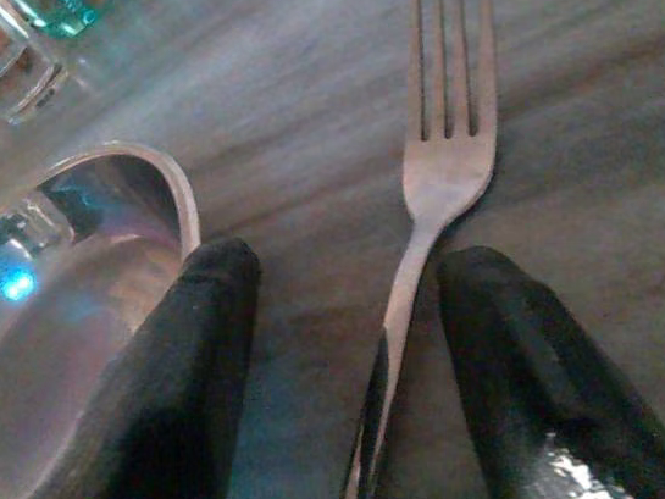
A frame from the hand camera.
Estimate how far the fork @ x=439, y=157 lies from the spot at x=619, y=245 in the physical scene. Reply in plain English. Around 4.3 cm, point to point.
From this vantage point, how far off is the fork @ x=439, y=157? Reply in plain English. The camera is 11.7 cm from the fork @ x=439, y=157.
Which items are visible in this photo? A metal fork, a shiny rounded metallic object, some clear and teal glass-like objects and two black gripper fingers are visible on a streaked surface.
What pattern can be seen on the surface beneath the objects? The surface has a streaked pattern resembling wood grain.
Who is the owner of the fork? The photo cannot show that.
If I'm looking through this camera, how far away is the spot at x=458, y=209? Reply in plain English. The camera is 10.8 cm from the spot at x=458, y=209.
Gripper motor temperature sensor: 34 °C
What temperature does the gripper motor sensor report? It reports 34 °C.
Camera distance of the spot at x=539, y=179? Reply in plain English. Roughly 10.6 cm from the viewpoint.
